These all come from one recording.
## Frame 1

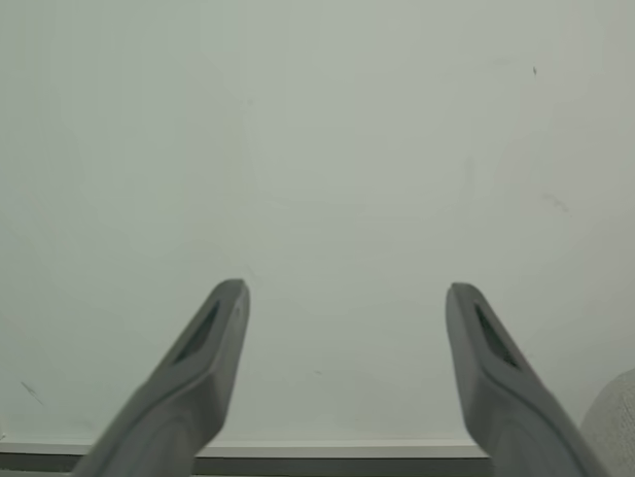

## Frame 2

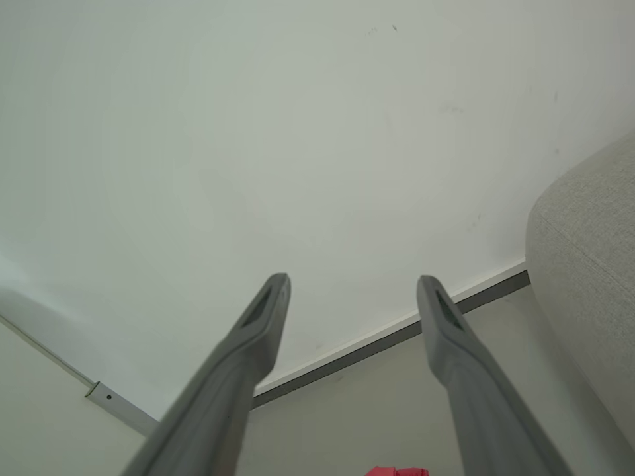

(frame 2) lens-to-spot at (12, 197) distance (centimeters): 76.6
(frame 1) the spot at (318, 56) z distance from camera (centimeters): 63.3
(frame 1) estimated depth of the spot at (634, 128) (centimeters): 56.6
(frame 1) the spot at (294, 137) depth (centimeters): 66.9
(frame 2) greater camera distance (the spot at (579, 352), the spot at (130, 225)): spot at (130, 225)
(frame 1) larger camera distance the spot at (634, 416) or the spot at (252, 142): spot at (252, 142)
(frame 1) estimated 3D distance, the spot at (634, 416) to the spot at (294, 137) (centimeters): 49.2
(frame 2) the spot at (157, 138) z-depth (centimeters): 66.0
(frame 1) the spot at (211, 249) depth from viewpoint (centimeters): 74.7
